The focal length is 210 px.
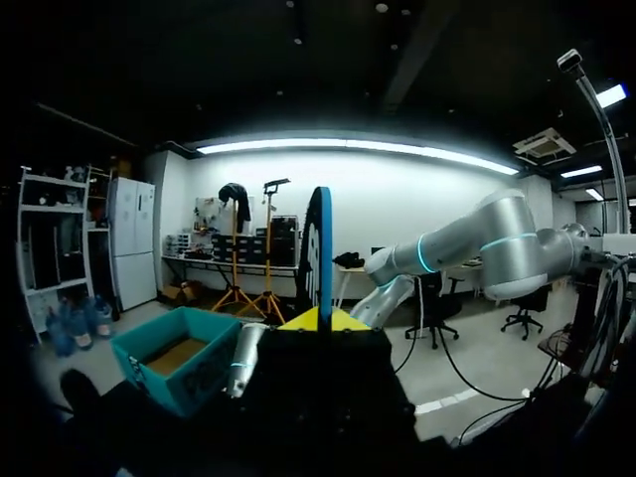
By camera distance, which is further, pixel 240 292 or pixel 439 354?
pixel 240 292

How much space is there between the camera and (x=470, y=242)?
312 mm

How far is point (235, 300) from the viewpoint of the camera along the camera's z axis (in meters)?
2.74

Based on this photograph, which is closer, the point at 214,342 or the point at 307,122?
the point at 214,342

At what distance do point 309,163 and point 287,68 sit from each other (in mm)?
1572

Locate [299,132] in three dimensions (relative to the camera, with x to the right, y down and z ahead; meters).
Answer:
(-0.330, -1.502, 2.835)

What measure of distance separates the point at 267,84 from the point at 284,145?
3.377ft

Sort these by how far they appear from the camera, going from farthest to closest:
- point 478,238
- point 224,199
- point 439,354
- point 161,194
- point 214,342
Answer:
point 161,194 > point 224,199 > point 439,354 > point 214,342 > point 478,238

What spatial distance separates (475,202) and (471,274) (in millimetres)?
1348

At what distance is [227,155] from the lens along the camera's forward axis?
3340 millimetres

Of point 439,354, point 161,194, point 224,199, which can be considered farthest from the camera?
point 161,194

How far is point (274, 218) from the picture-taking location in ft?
9.80

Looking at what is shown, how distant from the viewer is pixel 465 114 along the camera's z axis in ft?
8.38

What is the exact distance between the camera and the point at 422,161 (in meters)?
3.13

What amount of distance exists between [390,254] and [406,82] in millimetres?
2429

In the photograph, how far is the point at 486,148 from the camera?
2727mm

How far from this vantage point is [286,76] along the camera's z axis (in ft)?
7.43

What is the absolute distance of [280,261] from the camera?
2.82 metres

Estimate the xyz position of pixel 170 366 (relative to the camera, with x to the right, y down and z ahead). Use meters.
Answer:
(-0.523, 0.456, 0.469)

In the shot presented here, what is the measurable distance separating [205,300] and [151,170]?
2.60 m

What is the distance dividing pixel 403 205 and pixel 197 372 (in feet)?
10.82

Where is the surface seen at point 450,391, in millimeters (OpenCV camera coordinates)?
(1022, 1246, 1066)

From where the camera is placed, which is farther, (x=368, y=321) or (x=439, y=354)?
(x=439, y=354)
